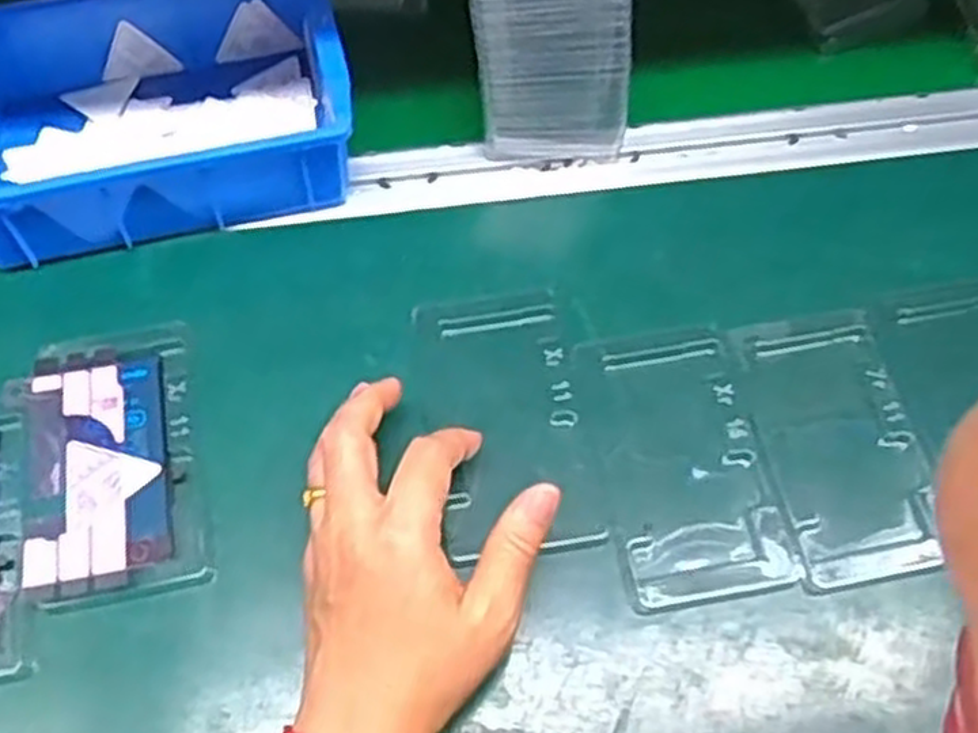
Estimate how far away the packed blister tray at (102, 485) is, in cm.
45.4
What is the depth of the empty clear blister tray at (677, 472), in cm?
45.6
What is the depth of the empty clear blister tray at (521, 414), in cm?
46.6
